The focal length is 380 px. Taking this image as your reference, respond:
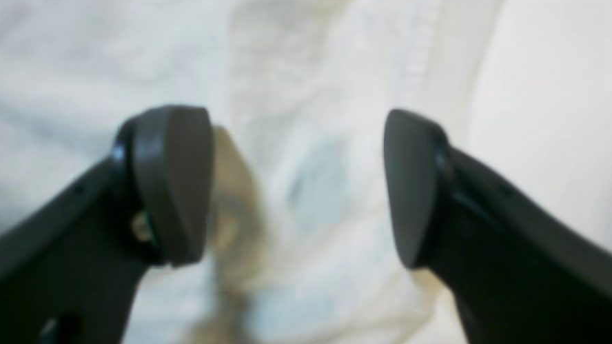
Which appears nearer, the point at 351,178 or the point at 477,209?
the point at 477,209

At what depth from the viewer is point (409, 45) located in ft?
0.433

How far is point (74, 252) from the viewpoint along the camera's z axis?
67 millimetres

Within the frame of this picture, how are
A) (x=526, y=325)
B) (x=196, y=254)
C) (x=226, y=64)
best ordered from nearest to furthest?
(x=526, y=325)
(x=196, y=254)
(x=226, y=64)

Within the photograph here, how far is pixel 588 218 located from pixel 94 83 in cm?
19.6

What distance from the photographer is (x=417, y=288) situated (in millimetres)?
144

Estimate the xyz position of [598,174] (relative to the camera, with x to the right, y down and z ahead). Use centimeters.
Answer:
(11.8, 0.1, 15.4)

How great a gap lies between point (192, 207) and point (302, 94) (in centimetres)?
6.0

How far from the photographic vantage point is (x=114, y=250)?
7.9 cm

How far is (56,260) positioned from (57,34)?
90 mm

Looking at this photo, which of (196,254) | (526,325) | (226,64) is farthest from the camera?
(226,64)

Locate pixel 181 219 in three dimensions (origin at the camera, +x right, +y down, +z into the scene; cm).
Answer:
(-2.7, 1.0, 8.3)

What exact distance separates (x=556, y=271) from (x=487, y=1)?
109mm

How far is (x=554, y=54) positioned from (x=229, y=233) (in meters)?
0.136

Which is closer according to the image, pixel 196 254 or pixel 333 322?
pixel 196 254

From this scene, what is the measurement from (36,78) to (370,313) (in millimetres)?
141

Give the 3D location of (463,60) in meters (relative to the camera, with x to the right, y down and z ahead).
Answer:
(0.056, -0.040, 0.135)

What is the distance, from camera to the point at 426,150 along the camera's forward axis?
85 millimetres

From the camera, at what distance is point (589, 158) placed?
152 millimetres

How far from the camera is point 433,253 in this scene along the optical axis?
8.9 cm

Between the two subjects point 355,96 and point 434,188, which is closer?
point 434,188

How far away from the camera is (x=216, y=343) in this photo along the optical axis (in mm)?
140

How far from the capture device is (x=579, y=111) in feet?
0.479
